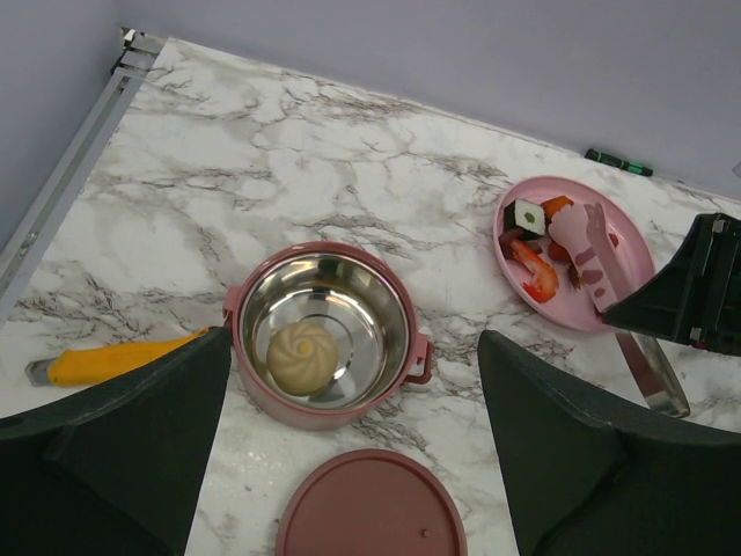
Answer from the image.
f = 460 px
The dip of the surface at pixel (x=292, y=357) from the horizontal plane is 22°.
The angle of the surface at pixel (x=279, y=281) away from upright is 13°.
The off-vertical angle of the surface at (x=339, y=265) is 22°.
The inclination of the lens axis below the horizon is 60°.
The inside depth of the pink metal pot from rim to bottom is 6.1 cm.
